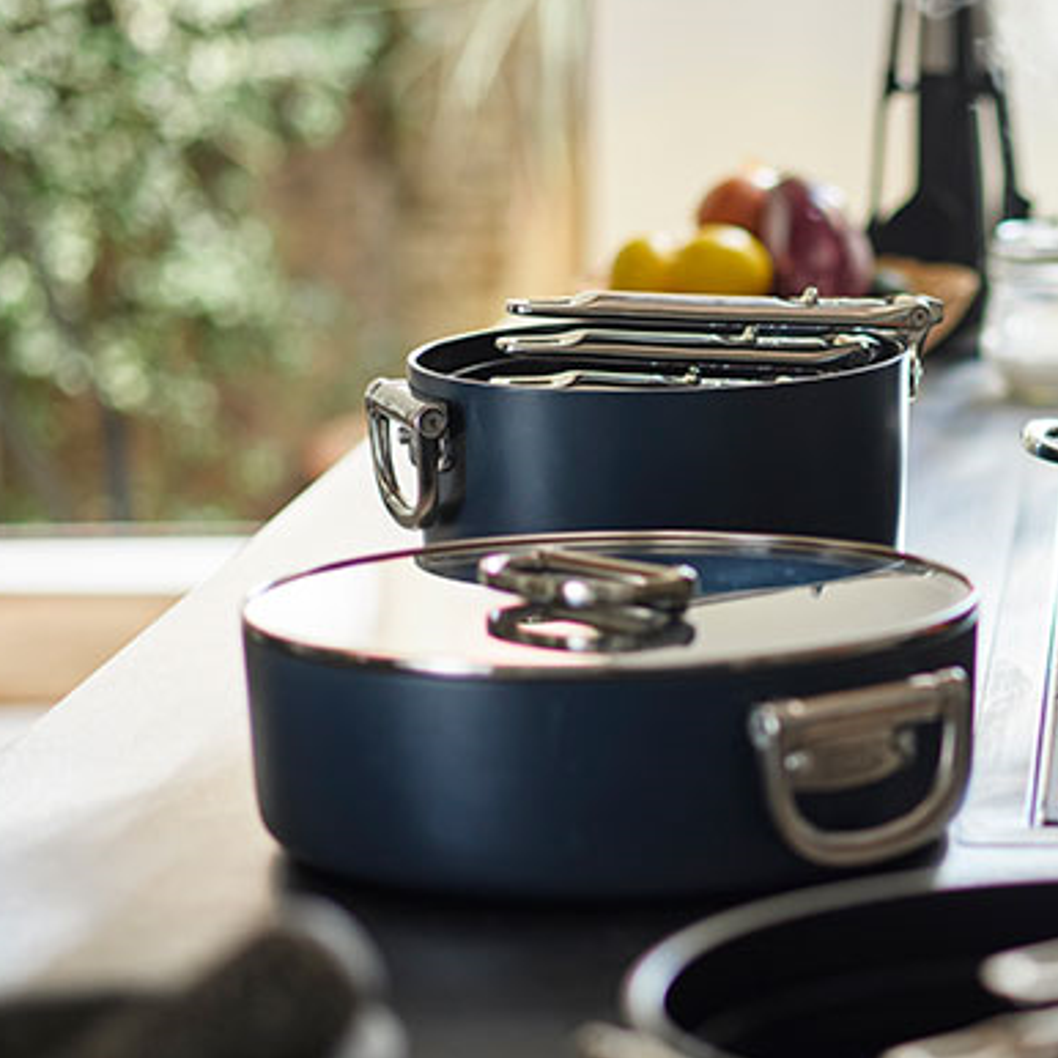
> Length of the stockpot lid near (607, 604)?
(A) 0.45 metres (B) 0.27 metres
(B)
> What's the camera's distance to the stockpot lid near (607, 604)?
(A) 1.03 metres (B) 1.77 metres
(B)
